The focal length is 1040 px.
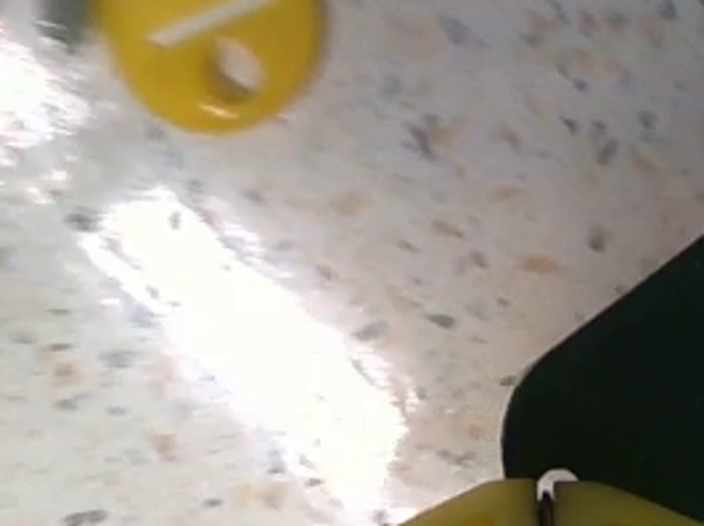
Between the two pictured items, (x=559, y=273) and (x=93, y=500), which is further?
(x=93, y=500)

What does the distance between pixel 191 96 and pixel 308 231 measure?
0.019m

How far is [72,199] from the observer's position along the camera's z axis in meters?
0.121

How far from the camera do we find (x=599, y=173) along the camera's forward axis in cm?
10.4

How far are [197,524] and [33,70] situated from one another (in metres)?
0.054

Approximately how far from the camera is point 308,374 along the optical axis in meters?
0.118

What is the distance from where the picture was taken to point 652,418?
0.337 feet

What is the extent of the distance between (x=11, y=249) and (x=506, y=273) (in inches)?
2.20

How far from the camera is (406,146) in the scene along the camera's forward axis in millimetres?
109

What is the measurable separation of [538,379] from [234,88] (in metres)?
0.044

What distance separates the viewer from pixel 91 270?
122 mm

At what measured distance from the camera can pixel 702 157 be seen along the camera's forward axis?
100 millimetres

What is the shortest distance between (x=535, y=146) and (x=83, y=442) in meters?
0.063

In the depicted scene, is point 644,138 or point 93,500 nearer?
point 644,138

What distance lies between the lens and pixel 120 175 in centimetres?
11.8

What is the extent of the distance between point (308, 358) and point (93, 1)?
44mm

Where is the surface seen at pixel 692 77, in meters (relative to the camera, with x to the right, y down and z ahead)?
(0.034, -0.018, 0.099)

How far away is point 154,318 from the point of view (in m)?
0.122

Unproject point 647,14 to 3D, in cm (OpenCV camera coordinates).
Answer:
(2.9, -2.5, 9.8)

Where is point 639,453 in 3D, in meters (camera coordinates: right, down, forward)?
(0.029, 0.019, 0.104)

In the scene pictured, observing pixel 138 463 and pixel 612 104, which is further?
pixel 138 463
